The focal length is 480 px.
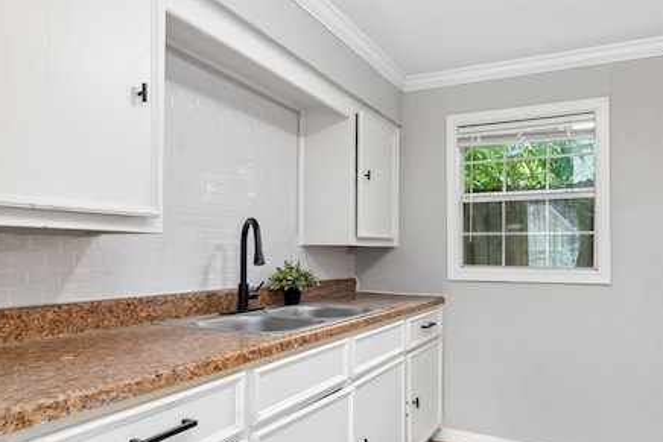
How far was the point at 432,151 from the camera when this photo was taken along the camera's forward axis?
3105mm

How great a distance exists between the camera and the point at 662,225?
7.90 feet

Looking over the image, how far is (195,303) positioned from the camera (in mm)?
1983

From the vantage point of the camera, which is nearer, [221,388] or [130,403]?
[130,403]

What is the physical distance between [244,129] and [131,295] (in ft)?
3.06

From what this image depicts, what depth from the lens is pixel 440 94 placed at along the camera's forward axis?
3101mm

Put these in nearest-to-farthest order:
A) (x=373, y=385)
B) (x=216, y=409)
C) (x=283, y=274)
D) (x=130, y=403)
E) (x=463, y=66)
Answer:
1. (x=130, y=403)
2. (x=216, y=409)
3. (x=373, y=385)
4. (x=283, y=274)
5. (x=463, y=66)

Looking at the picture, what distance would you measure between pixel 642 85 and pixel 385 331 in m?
1.94

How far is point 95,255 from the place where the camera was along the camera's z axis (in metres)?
1.66

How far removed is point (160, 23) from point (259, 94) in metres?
0.92

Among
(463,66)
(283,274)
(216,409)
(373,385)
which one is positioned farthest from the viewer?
(463,66)

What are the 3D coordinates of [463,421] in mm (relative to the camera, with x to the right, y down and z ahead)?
(814, 1238, 2870)

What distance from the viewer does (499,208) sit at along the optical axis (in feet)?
9.55

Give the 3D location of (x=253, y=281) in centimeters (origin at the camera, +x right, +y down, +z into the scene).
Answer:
(-37, 29, 236)

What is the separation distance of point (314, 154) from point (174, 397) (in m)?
1.80

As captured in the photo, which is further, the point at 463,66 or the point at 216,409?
the point at 463,66

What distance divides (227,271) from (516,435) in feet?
6.32

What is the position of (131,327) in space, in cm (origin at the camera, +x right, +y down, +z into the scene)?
(-67, 36, 171)

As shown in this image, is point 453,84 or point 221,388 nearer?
point 221,388

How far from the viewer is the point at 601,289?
254cm

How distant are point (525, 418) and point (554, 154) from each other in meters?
1.57

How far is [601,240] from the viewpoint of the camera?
255 centimetres

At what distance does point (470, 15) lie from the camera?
2.32m
